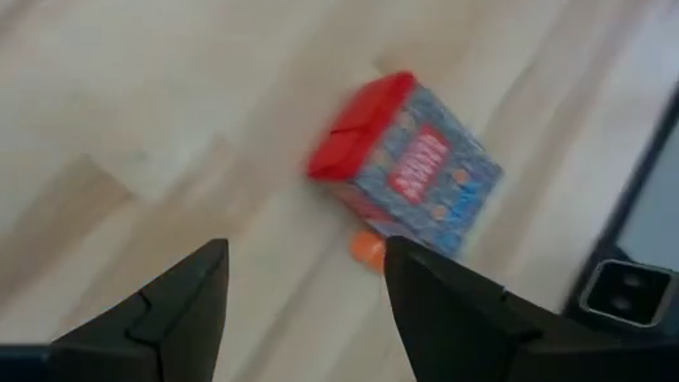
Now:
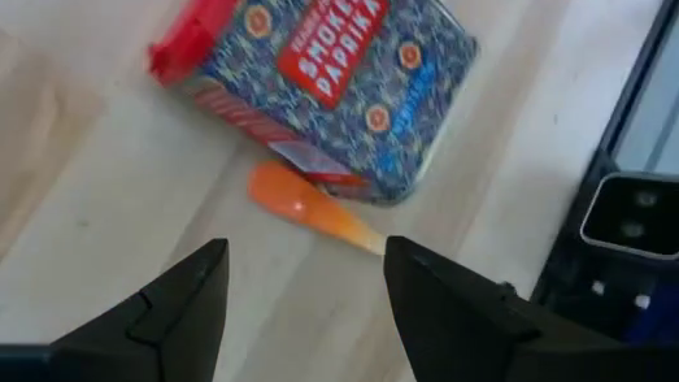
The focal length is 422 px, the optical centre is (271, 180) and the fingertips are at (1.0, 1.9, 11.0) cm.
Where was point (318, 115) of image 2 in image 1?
[408, 209]
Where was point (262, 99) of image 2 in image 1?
[379, 199]
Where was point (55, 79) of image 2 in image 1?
[250, 176]
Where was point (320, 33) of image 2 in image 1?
[410, 163]
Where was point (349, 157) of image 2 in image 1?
[421, 234]
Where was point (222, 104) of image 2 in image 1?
[351, 197]
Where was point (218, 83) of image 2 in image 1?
[357, 189]
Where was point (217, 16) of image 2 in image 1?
[359, 154]
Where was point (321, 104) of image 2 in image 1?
[409, 203]
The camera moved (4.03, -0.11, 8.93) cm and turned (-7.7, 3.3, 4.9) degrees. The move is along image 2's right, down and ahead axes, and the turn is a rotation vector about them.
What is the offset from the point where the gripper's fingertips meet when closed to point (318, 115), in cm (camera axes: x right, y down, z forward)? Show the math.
In image 1: (408, 209)
Lens distortion: small
With the camera's turn undone = (408, 209) rotated by (7.7, -3.3, -4.9) degrees = (381, 142)
Disparity in x = 381 - 318 = 63 px
Pixels from centre = 381 - 271 = 110 px
Depth = (focal length × move right - pixels from centre × move ahead) / disparity = (422 × 4.03 - 110 × 8.93) / 63 = (1700.66 - 982.3) / 63 = 718.36 / 63 = 11.4 cm
Right of the camera = (x - centre x) × depth / focal length = (318 - 271) × 11.4 / 422 = 1.3 cm
Down from the camera = (y - centre y) × depth / focal length = (115 - 180) × 11.4 / 422 = -1.8 cm
From the fingertips = (right, down, depth) - fingertips = (1.3, -1.8, 11.4) - (1.0, 1.9, 11.0) = (0.3, -3.7, 0.4) cm
Is that point where the fingertips would close? no
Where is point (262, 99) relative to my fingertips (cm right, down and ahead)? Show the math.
In image 1: (379, 199)
Lens distortion: small
With the camera's turn undone = (379, 199) rotated by (7.7, -3.3, -4.9) degrees = (353, 134)
Disparity in x = 353 - 262 = 91 px
Pixels from centre = 353 - 271 = 82 px
Depth = (focal length × move right - pixels from centre × move ahead) / disparity = (422 × 4.03 - 82 × 8.93) / 91 = (1700.66 - 732.26) / 91 = 968.4 / 91 = 10.6 cm
Right of the camera = (x - centre x) × depth / focal length = (262 - 271) × 10.6 / 422 = -0.2 cm
Down from the camera = (y - centre y) × depth / focal length = (99 - 180) × 10.6 / 422 = -2.0 cm
From the fingertips = (right, down, depth) - fingertips = (-0.2, -2.0, 10.6) - (1.0, 1.9, 11.0) = (-1.2, -3.9, -0.4) cm
Is that point where the fingertips would close? no
